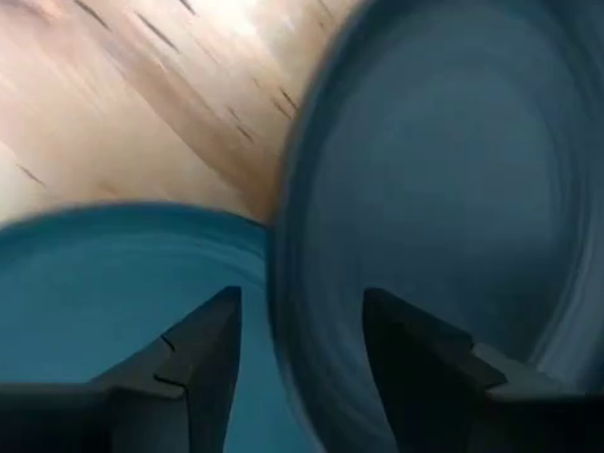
Judging by depth only, is the surface at (483, 108) nearer to the viewer than the surface at (66, 259)?
Answer:
Nope.
In this picture, how far from the camera is the surface at (254, 195)? Answer in centimetres. No need to be exact. Leave out the unit.
Answer:
16
I need to know if the surface at (464, 118) is closer than 30 centimeters to the camera.
Answer:
Yep.
depth of the surface at (208, 145)
Answer in centimetres. No need to be exact. Leave out the unit.
Answer:
15
The surface at (157, 116): more than 20 centimeters from the lens or not?
Answer:
Nope.
Give me the depth of the surface at (55, 373). Answer in centimetres. No need to be exact. Leave out the unit.
Answer:
14
